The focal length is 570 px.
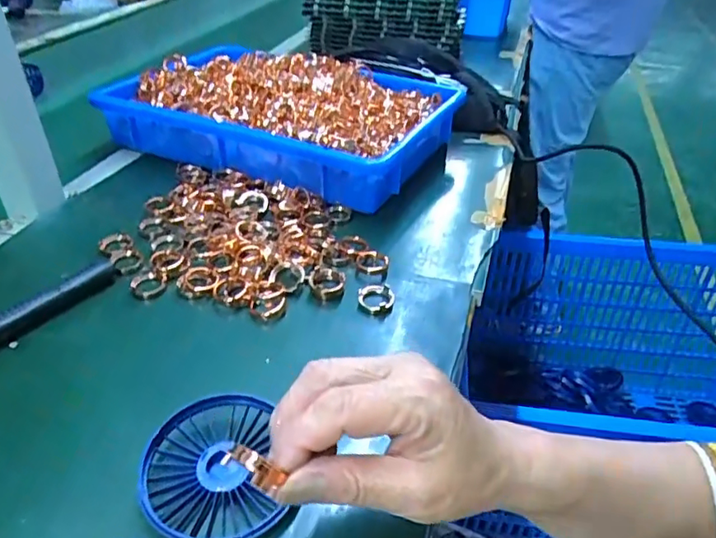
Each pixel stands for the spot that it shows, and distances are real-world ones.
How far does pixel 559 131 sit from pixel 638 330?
461 mm

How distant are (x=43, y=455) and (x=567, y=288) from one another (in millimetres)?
1050

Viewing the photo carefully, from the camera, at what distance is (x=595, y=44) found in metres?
1.094

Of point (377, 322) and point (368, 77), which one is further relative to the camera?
point (368, 77)

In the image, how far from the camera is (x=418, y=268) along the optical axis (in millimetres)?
478

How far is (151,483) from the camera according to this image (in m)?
0.306

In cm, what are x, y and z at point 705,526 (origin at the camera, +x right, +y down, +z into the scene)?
(17.7, 13.1, 28.8)

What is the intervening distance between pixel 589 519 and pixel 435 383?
12.7 cm

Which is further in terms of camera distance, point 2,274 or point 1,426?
point 2,274

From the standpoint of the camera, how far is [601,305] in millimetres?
1196

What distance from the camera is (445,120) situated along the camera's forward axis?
2.071 feet

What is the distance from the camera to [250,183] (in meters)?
0.556

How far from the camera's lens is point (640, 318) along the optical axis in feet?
3.953

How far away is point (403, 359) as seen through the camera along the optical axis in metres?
0.254

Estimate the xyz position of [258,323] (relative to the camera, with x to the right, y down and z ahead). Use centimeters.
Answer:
(-7.5, 4.1, 42.4)

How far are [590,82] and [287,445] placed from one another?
1144mm

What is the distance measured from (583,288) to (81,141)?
0.971 meters

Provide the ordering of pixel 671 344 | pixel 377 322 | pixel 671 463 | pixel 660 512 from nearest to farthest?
1. pixel 660 512
2. pixel 671 463
3. pixel 377 322
4. pixel 671 344

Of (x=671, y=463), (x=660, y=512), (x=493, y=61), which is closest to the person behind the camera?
(x=660, y=512)

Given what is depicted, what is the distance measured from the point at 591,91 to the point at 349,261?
938 mm

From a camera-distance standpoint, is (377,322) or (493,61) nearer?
(377,322)

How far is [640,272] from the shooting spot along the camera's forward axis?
1.136 meters

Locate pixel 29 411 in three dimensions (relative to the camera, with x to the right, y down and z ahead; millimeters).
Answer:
(-209, 90, 359)
